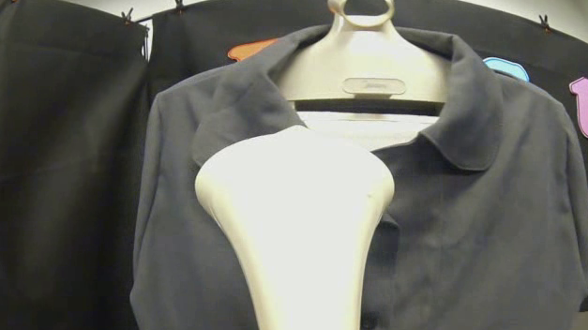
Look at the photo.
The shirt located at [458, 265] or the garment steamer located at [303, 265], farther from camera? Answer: The more distant is the shirt.
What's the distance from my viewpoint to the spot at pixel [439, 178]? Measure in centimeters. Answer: Depth: 20.6 cm.
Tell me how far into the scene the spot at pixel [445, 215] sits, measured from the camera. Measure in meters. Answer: 0.199 m from the camera.
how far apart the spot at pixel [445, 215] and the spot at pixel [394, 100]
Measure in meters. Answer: I get 0.108 m.
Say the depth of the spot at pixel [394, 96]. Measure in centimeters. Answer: It's about 22.5 cm away.
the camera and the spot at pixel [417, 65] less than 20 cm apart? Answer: Nope.
